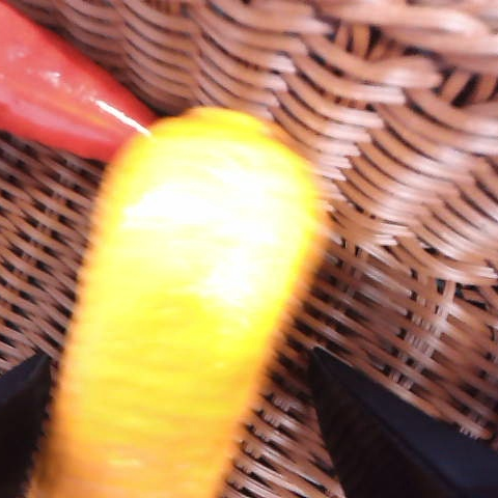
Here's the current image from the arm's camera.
Prompt: From the wrist camera's point of view, how high or low is the corn located at (188, 312) relative to the gripper's aim? (Unit: m)
Response: Up by 0.028 m

